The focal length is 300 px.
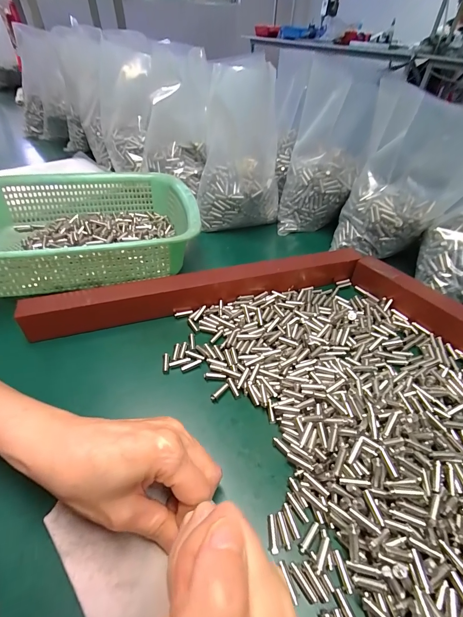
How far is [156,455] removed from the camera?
0.573ft

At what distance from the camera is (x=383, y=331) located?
1.122ft

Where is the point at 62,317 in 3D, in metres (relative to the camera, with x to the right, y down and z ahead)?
(-0.171, 0.009, 0.305)

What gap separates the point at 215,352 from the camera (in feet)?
1.018

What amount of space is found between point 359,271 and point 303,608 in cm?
33.1

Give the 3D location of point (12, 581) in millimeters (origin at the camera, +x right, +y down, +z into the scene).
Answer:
(-132, 165, 183)

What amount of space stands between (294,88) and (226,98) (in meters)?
0.120

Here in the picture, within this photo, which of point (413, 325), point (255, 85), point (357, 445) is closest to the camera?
point (357, 445)

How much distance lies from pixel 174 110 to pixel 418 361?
1.557 ft

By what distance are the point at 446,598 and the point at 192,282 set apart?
0.307m

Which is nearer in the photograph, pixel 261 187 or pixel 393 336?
pixel 393 336

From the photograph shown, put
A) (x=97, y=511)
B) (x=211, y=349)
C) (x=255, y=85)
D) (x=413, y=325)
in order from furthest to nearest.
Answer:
(x=255, y=85), (x=413, y=325), (x=211, y=349), (x=97, y=511)

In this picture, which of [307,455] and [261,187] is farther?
[261,187]

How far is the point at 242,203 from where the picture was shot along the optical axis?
454 mm

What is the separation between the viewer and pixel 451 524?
0.656 feet

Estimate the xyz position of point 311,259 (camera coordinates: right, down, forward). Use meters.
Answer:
(0.100, -0.062, 0.382)

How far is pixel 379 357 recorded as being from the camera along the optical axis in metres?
0.311

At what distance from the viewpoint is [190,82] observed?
42.7 centimetres

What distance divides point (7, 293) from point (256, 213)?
0.348 meters

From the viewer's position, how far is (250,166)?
49.0 cm

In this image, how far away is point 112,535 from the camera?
0.655ft

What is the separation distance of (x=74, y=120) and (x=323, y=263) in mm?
675

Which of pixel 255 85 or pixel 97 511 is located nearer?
pixel 97 511
